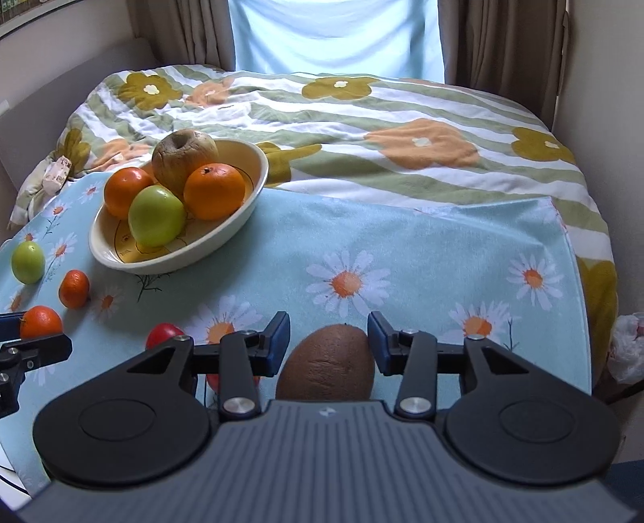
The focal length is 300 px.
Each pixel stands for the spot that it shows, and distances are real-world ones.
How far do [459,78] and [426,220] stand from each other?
1.238 m

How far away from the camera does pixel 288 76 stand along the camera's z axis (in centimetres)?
108.3

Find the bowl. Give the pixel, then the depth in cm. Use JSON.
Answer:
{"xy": [257, 177], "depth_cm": 26.7}

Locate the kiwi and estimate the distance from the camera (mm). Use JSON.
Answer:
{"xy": [327, 365], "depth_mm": 112}

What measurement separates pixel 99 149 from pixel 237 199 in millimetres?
1007

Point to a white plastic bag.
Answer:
(627,346)

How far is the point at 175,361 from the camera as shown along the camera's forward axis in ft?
0.240

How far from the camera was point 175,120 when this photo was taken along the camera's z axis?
0.967 meters

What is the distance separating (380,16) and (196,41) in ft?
3.172

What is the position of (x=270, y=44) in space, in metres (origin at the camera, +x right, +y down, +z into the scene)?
(-0.298, -1.090, 1.324)

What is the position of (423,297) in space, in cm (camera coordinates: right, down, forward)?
(6.8, 3.5, 20.0)

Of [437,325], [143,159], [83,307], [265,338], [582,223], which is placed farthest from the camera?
[143,159]

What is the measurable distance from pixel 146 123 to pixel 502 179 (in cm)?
121.4

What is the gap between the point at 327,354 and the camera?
0.376 feet

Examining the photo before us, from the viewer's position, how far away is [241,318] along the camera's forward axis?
201mm

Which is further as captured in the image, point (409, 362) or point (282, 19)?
point (282, 19)

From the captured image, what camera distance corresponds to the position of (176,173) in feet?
0.850

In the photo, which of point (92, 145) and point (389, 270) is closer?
point (389, 270)

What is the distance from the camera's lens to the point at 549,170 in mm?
544

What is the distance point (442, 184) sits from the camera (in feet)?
1.858
